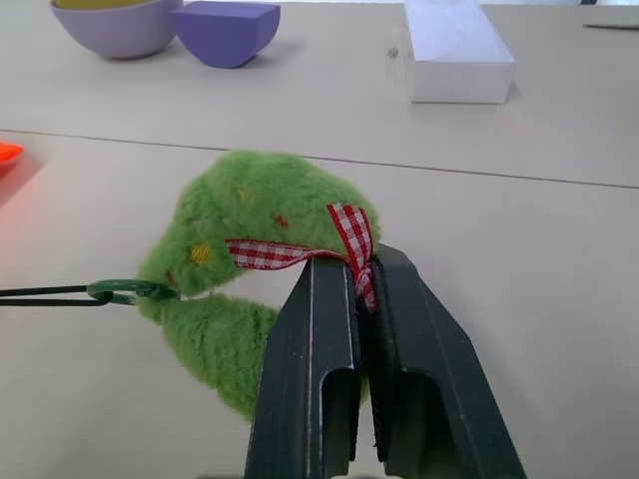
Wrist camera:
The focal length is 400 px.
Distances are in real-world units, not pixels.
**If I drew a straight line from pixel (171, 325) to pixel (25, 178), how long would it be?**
roughly 25.8cm

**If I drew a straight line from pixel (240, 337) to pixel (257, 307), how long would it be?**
roughly 1.1cm

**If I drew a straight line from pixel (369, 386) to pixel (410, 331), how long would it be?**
roughly 1.3cm

